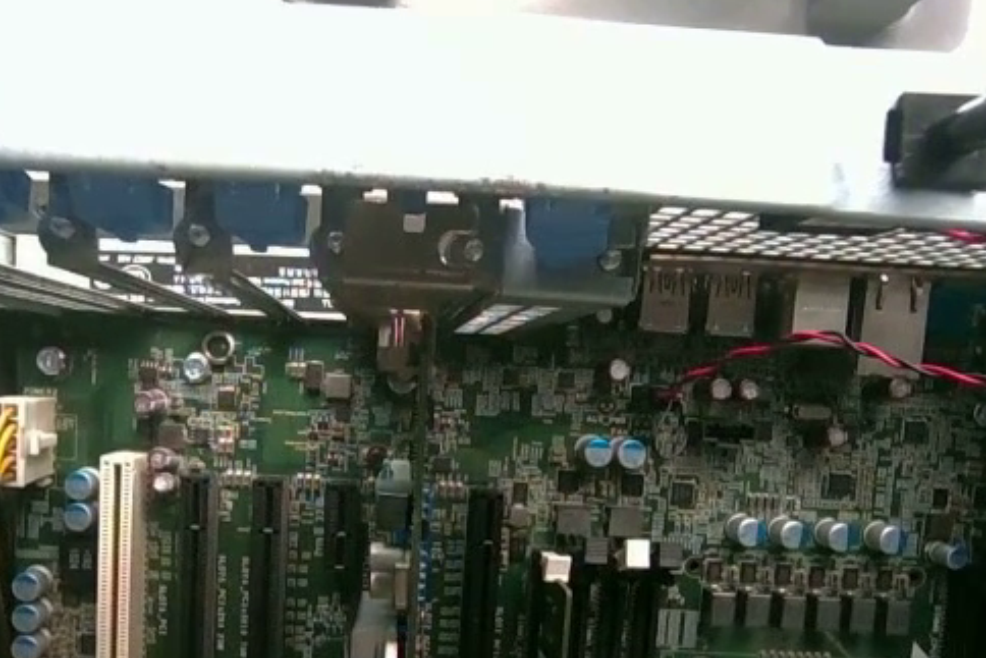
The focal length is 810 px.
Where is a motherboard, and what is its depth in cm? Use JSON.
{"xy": [632, 557], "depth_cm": 21.5}
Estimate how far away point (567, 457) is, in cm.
23.1
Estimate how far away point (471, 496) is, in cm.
22.9
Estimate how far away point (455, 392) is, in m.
0.23
